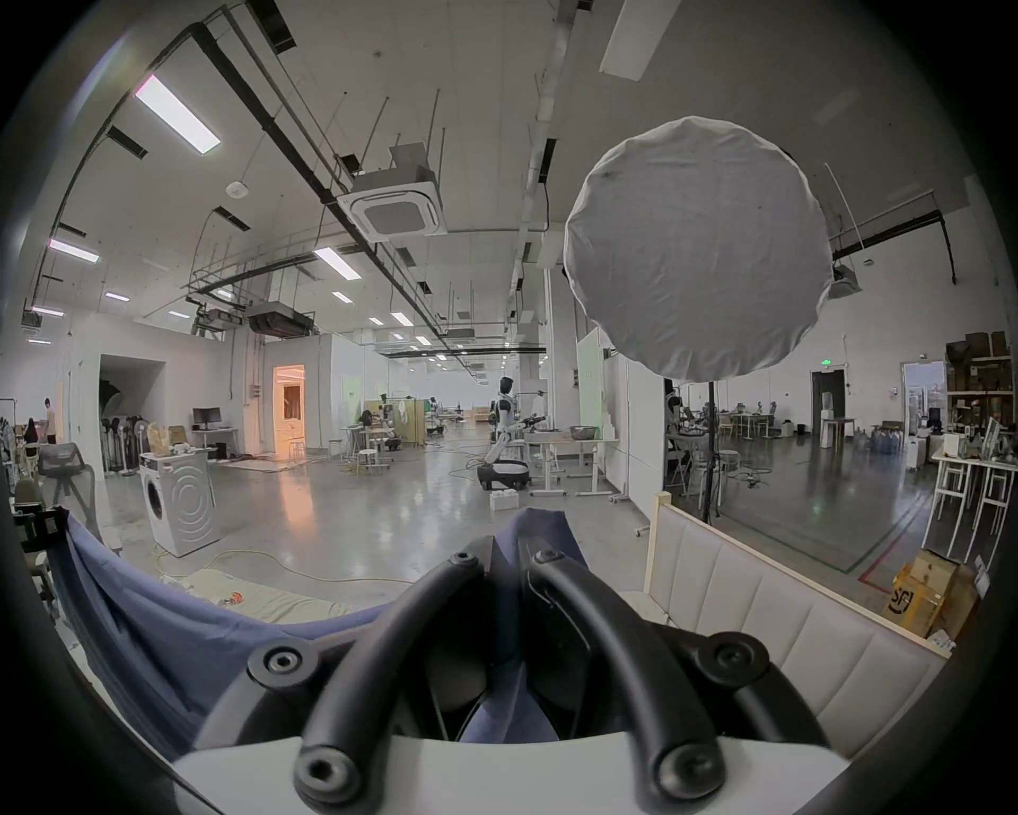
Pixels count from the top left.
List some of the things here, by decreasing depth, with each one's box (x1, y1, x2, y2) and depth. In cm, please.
ceiling air conditioner: [244, 301, 314, 339]; 526.1 cm
white stool: [356, 448, 382, 476]; 515.1 cm
ceiling air conditioner: [337, 142, 447, 242]; 245.3 cm

